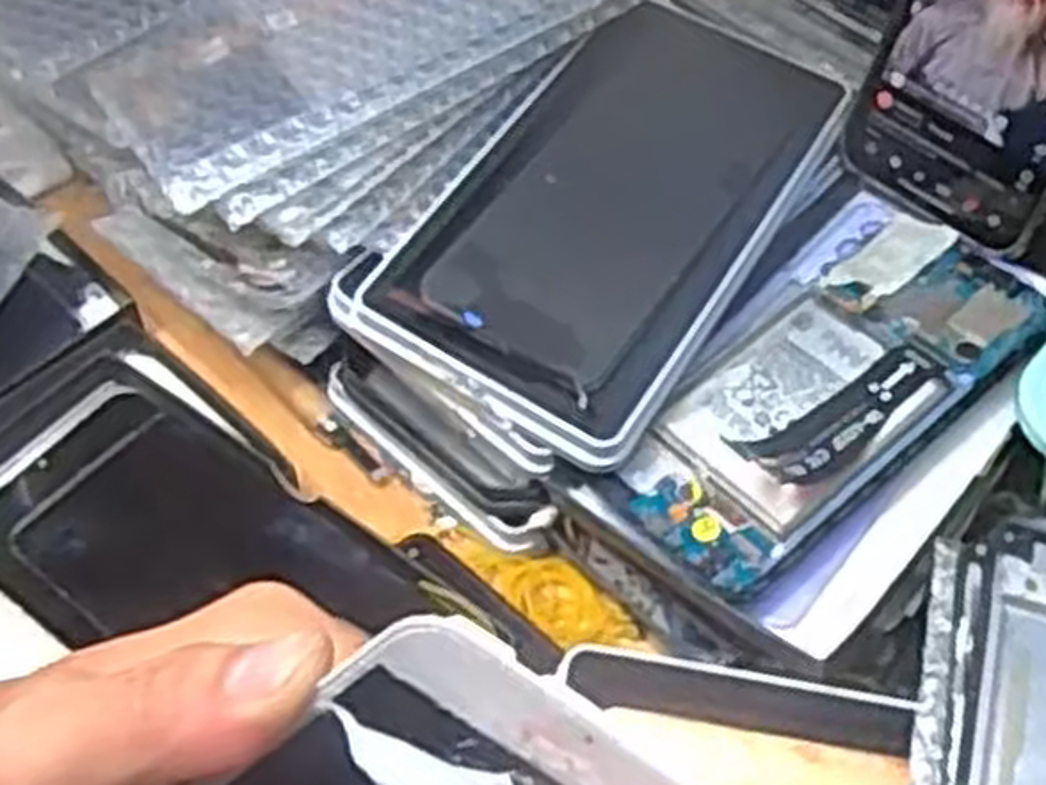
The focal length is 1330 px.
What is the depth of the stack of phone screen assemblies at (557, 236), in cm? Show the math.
Opposite edges: (711, 22), (468, 400)
Real size ~ 15.8 cm
Apparent size = sqrt((711 - 468)**2 + (400 - 22)**2) = 449 px
Distance from the camera = focal length * real size / apparent size = 1330 * 15.8 / 449 = 46.8 cm
